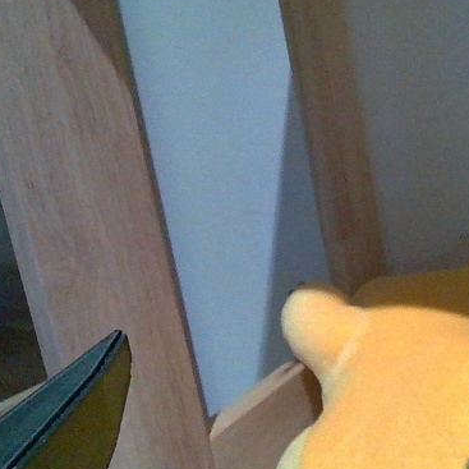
**What planar nudge makes the fingers point straight at the plush animal?
Options: right by 4 cm; down by 8 cm | left by 4 cm; up by 8 cm | left by 4 cm; down by 8 cm | right by 4 cm; up by 8 cm**
right by 4 cm; down by 8 cm

**I'd like the distance from the camera to the plush animal.
Options: 18 cm | 26 cm**
18 cm

